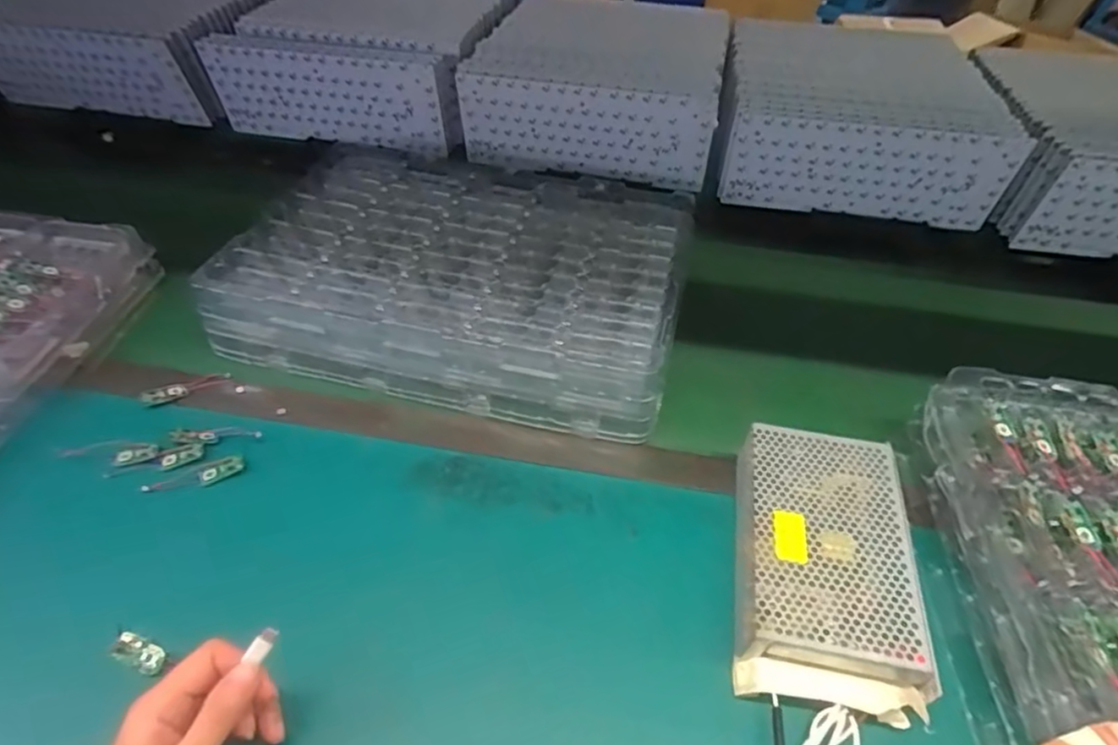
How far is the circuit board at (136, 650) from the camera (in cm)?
42.1
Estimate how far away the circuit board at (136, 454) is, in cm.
53.2
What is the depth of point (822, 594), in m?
0.435
